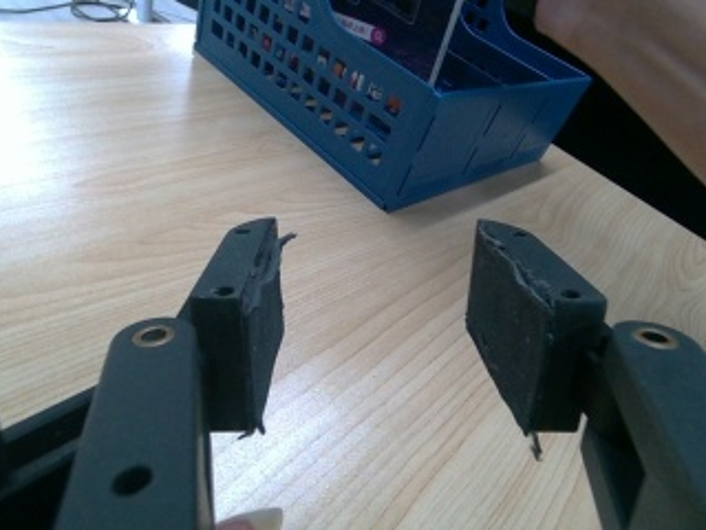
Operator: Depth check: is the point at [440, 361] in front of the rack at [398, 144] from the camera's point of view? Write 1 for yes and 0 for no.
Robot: 1
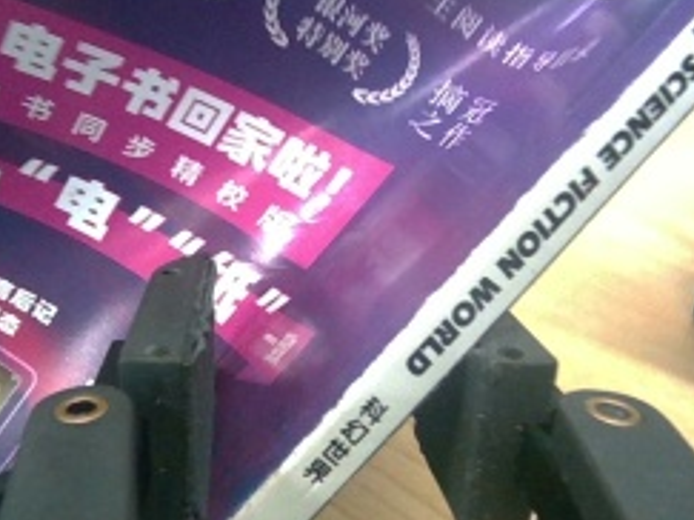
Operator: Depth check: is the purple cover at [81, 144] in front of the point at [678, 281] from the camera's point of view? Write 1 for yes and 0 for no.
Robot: 1
